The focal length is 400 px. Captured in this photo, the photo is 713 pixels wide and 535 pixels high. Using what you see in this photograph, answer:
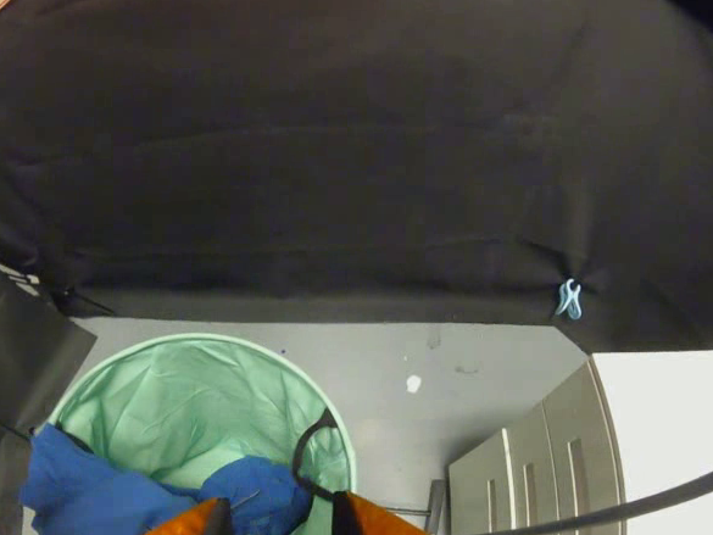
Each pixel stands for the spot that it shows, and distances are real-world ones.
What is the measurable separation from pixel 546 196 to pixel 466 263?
0.317 m

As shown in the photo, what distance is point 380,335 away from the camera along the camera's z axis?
4.059 feet

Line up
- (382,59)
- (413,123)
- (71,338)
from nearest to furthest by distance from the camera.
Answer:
(382,59)
(413,123)
(71,338)

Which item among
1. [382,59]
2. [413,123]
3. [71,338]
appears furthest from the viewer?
[71,338]

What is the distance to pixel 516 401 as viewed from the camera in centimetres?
108.8

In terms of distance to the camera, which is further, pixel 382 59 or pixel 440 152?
pixel 440 152

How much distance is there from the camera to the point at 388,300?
3.810ft

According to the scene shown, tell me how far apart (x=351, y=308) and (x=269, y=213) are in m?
0.470

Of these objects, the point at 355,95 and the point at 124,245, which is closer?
the point at 355,95

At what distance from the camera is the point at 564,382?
45.4 cm

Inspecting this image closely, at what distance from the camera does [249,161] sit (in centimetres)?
71.7

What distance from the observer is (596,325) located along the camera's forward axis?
1.234 meters

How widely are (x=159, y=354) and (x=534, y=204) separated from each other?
3.001 feet

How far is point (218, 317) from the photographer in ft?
3.604

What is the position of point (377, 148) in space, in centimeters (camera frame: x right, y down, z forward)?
(5.0, -27.1, 74.7)

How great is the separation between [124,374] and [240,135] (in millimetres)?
514

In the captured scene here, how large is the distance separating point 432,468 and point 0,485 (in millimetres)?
1132

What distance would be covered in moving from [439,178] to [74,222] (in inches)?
32.09

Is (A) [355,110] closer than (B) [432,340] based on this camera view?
Yes

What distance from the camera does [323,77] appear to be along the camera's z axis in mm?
607

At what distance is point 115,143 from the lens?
0.599 meters

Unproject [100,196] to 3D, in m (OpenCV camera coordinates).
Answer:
(-0.518, -0.197, 0.680)

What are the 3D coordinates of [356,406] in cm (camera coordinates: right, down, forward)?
(1.1, 44.4, 104.2)
